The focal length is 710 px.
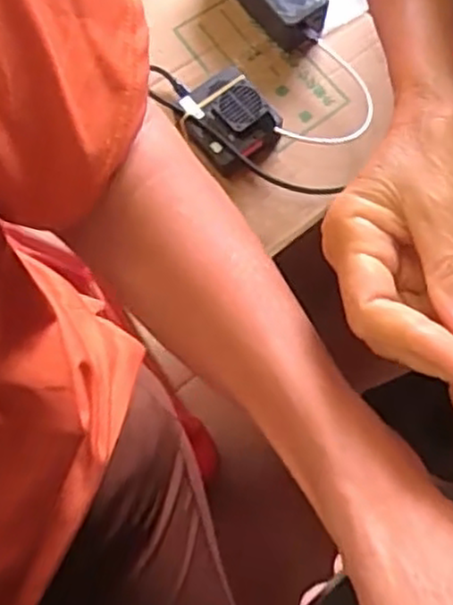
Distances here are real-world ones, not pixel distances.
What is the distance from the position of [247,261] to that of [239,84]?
13.77 inches

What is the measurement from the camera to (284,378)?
29.4 cm

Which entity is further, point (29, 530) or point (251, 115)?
point (251, 115)

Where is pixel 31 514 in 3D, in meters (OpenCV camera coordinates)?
(-0.100, 0.106, 0.431)

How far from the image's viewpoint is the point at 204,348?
32.4 centimetres

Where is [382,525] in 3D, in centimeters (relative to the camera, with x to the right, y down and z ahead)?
(5.5, 7.3, 26.1)

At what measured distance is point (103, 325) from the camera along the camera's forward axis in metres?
0.54

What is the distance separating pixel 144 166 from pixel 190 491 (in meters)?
0.31

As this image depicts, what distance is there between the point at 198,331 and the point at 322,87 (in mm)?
418

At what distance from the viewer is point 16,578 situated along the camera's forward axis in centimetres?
43.9

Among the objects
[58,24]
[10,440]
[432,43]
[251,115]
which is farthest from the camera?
[251,115]

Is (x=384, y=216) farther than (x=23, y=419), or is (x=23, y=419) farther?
(x=23, y=419)

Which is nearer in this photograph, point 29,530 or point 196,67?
point 29,530

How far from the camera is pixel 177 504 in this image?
1.855 ft

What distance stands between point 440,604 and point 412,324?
86 millimetres

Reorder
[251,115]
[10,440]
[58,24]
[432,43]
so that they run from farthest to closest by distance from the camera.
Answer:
[251,115]
[10,440]
[432,43]
[58,24]

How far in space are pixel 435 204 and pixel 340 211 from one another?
0.04 metres

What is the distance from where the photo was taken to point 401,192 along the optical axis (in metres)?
0.28

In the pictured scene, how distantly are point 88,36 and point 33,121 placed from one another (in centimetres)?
5.3

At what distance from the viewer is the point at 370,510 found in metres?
0.27

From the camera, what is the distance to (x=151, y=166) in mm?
333

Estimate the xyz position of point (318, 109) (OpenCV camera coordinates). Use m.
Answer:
(0.089, -0.187, 0.661)

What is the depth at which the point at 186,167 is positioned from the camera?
34.4 cm
